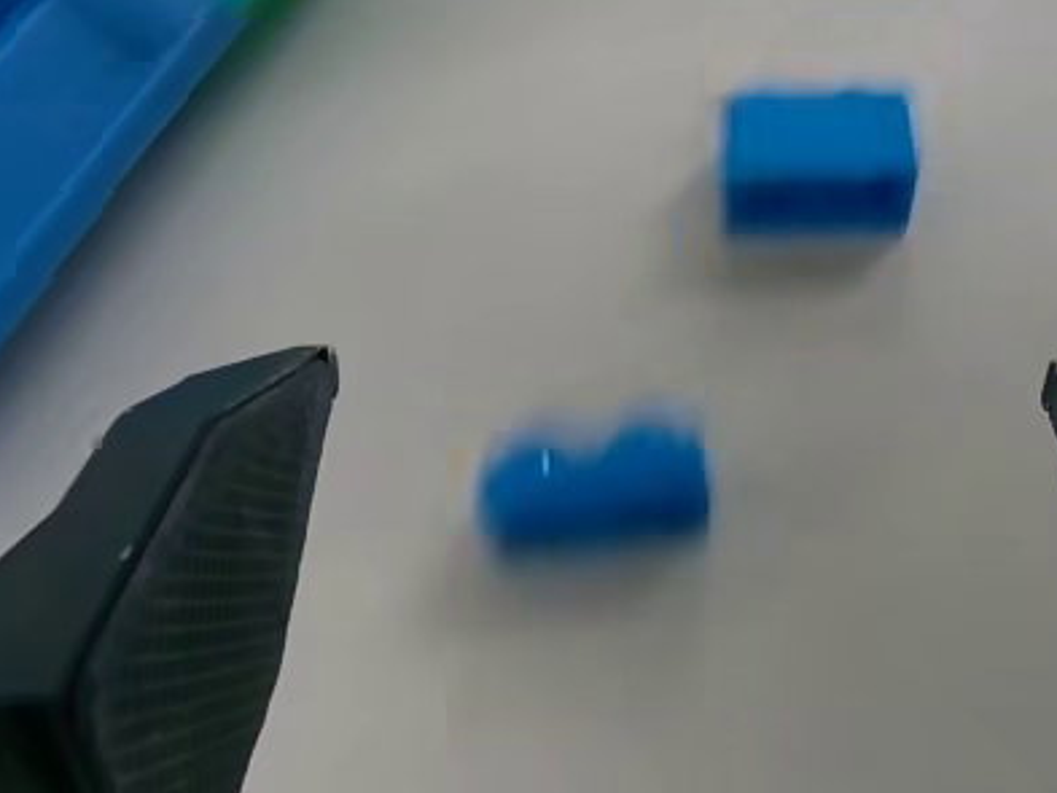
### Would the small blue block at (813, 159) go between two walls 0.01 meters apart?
No

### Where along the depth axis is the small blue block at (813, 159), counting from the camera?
17.8 centimeters

